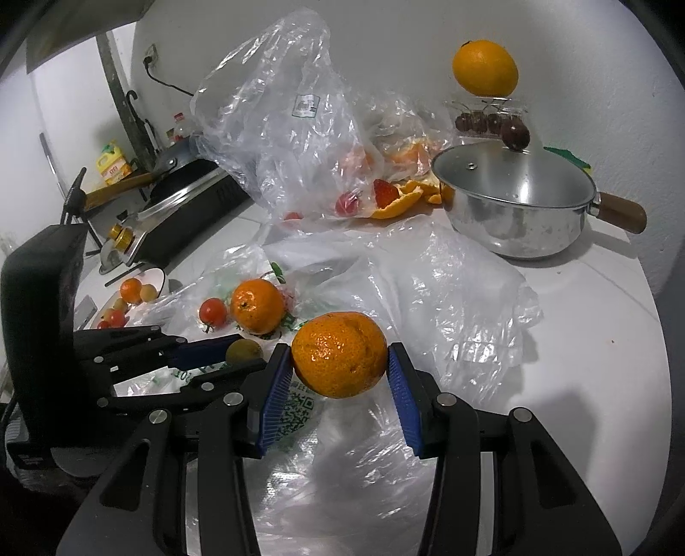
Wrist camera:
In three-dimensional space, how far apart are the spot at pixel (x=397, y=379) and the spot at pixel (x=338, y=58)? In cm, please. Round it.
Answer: Around 58 cm.
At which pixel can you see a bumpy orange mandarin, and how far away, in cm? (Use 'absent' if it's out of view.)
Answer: (x=338, y=355), 10 cm
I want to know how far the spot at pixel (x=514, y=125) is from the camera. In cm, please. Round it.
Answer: Around 16 cm.
